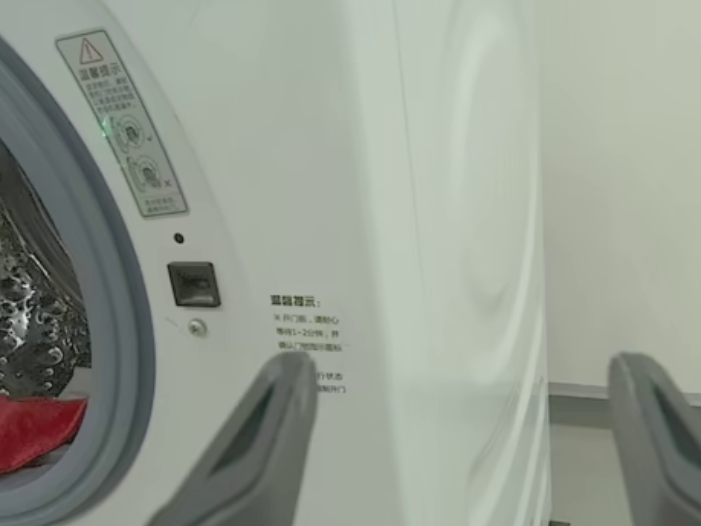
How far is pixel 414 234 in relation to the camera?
32.0 cm

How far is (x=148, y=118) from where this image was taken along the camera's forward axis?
12.37 inches

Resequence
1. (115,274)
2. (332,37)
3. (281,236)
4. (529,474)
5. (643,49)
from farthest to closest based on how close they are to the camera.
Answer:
1. (643,49)
2. (529,474)
3. (115,274)
4. (281,236)
5. (332,37)

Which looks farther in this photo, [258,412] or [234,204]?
[234,204]

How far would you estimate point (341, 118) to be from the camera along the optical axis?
0.270 meters

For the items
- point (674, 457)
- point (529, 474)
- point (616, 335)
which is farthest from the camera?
point (616, 335)

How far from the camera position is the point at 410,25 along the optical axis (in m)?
0.309

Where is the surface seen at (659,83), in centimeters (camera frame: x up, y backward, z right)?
(18.9, -76.9, 32.3)

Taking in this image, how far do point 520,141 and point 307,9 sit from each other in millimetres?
315

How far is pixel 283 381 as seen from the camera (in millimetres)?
97

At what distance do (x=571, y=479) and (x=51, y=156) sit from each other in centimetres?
73.5

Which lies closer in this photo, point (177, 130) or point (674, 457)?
point (674, 457)

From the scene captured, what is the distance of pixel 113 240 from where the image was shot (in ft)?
1.125

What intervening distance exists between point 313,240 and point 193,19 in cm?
8.8

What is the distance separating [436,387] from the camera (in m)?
0.356

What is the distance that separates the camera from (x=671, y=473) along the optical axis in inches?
3.08

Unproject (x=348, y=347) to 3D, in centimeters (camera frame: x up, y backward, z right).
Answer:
(-3.4, -30.2, 0.0)

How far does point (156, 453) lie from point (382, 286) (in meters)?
0.168

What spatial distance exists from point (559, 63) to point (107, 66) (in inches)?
23.60

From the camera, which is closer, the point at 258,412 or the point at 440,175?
the point at 258,412

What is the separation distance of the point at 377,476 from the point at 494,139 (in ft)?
0.760

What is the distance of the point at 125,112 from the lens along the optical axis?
317 millimetres

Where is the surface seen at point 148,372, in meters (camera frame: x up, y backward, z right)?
(-0.053, -0.369, -0.095)
